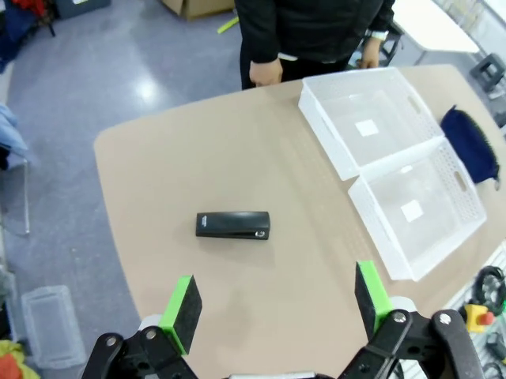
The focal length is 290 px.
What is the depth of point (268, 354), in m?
0.402
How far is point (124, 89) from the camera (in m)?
1.627
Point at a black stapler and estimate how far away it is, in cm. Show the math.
Pixel: (233, 224)
Opposite edges: (196, 225), (269, 225)
Span in pixels = 269 - 196 = 73 px
Physical span: about 11.2 cm
Depth = focal length * physical span / span in pixels = 290 * 11.2 / 73 = 44.5 cm
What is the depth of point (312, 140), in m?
0.566
